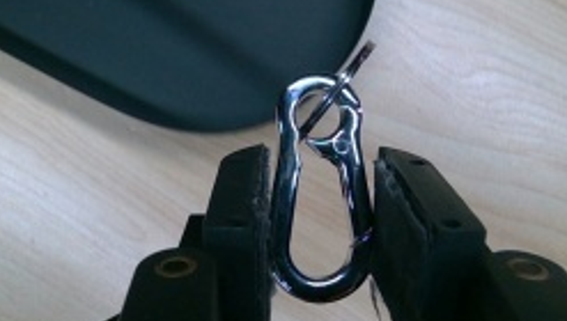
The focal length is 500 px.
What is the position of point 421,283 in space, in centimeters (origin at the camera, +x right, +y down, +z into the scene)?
(2.2, 1.9, 7.7)

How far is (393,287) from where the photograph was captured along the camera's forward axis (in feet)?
0.292

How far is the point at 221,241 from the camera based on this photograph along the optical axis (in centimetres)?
7.7

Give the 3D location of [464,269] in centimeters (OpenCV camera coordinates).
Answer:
(2.8, 1.7, 7.6)

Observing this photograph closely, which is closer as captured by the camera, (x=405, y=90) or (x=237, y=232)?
(x=237, y=232)

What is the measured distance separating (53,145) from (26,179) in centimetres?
2.1

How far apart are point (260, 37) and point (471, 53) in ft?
0.346

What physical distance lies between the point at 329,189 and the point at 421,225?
0.167 metres

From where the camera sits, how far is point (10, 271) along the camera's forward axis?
23.8 cm

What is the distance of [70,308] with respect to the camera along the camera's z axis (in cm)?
23.9

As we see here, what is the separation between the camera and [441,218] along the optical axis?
0.252ft

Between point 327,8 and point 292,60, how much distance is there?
0.031 m

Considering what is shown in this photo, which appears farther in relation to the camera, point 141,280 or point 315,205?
point 315,205

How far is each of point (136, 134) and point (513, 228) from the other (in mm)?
192

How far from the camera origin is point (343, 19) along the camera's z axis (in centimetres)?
24.5

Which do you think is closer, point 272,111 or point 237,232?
point 237,232

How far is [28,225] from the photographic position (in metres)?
0.239

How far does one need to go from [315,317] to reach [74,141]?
14.6 cm

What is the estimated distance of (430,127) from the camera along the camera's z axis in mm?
248

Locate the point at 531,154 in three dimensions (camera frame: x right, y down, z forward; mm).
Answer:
(125, -3, 251)

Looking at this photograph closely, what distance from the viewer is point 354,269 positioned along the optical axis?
9.5 cm
